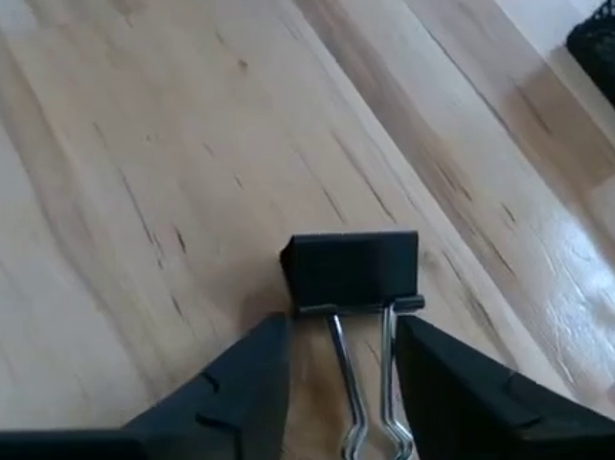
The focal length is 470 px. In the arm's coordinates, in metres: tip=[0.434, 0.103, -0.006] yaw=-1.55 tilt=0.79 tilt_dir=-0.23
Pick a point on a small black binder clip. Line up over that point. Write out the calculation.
Small black binder clip: pixel (355, 275)
Spot straight below the gripper: (350, 331)
Error right in the picture ~ -0.001 m
Error up in the picture ~ 0.011 m
Picture right, in the arm's axes = (cos(yaw), sin(yaw)) = (cos(-1.55), sin(-1.55)) = (0.021, -1.000)
Picture up, in the arm's axes = (-sin(yaw), cos(yaw)) = (1.000, 0.021)
Move = error right * picture right + error up * picture up = -0.001 * (0.021, -1.000) + 0.011 * (1.000, 0.021) = (0.011, 0.001) m
Goal = tip + move = (0.434, 0.103) + (0.011, 0.001) = (0.445, 0.104) m
Length of the move = sqrt(0.011**2 + 0.001**2) = 0.011 m
Lined up already (within 0.02 m)? 0.011 < 0.02, so yes
